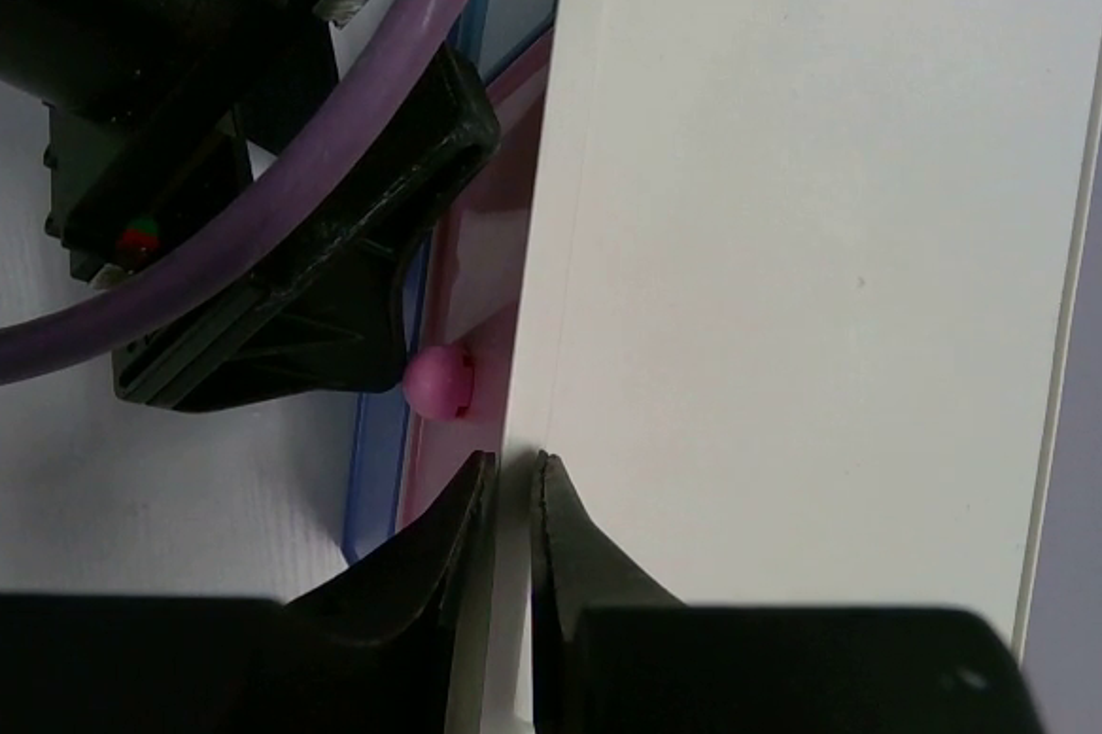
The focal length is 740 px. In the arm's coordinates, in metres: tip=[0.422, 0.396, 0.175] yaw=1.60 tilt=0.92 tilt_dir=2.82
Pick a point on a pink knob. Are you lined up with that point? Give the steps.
Pink knob: at (439, 377)
Going straight down, the gripper lands at: (398, 423)
Offset right in the picture: about -0.009 m, ignoring height (the point only appears right of the landing spot because of the viewpoint)
Offset up in the picture: about 0.018 m
Picture right, in the arm's axes = (cos(yaw), sin(yaw)) = (cos(1.60), sin(1.60)) = (-0.029, 1.000)
Picture up, in the arm's axes = (-sin(yaw), cos(yaw)) = (-1.000, -0.029)
Move = offset right * picture right + offset up * picture up = -0.009 * (-0.029, 1.000) + 0.018 * (-1.000, -0.029) = (-0.018, -0.010) m
New position = tip + move = (0.422, 0.396) + (-0.018, -0.010) = (0.404, 0.386) m
Distance to move = sqrt((-0.018)^2 + (-0.010)^2) = 0.021 m
Lined up (within 0.02 m)? 0.021 >= 0.02, so no
